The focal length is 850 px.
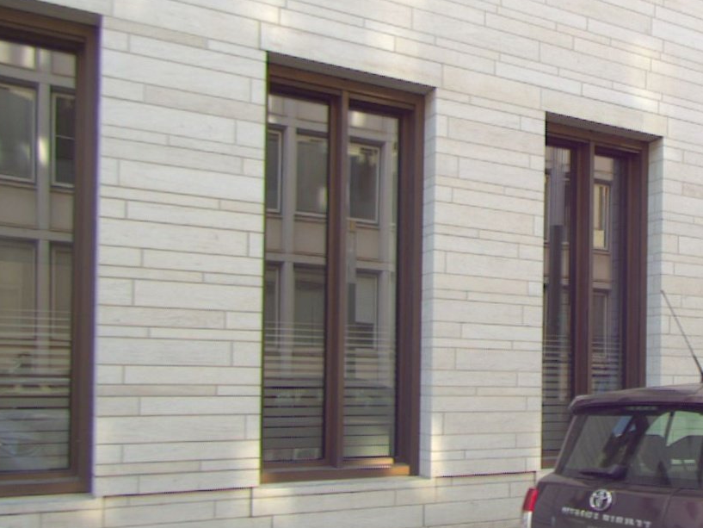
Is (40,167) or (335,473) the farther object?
(40,167)

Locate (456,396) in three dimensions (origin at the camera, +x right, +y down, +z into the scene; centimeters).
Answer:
(85, 103, 684)

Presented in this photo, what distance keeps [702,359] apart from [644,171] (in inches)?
72.6

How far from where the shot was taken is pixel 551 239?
10553 millimetres

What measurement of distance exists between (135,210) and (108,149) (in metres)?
0.42

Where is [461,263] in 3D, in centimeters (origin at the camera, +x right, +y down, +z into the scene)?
(90, -1, 695)

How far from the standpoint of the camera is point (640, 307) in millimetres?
7873

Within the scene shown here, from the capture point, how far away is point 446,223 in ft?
22.8

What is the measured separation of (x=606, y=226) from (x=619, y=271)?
158 centimetres

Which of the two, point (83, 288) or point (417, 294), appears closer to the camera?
point (83, 288)

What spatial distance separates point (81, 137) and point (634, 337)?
16.1 feet

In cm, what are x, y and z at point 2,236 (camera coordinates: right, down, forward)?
(-388, -25, 1088)

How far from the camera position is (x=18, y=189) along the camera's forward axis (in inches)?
439

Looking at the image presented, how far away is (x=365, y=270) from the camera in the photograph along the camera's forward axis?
325 inches

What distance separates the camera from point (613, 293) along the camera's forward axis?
26.3 feet

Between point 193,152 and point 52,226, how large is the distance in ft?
18.3

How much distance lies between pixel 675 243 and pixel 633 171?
792mm

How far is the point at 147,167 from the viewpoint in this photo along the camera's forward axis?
6.18 metres

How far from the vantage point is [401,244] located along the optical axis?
718cm

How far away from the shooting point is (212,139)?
6380mm

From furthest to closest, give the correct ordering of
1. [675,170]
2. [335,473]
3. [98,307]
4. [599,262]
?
[599,262] → [675,170] → [335,473] → [98,307]

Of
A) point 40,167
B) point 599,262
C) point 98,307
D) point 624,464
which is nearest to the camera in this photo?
point 624,464

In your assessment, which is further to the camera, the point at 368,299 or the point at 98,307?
the point at 368,299
